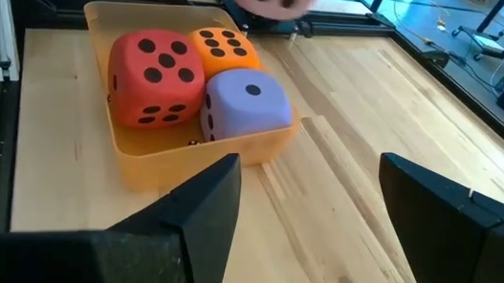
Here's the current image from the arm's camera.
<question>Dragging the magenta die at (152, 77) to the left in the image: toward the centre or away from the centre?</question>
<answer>away from the centre</answer>
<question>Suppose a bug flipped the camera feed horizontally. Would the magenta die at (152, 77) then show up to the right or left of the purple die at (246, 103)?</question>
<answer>right</answer>
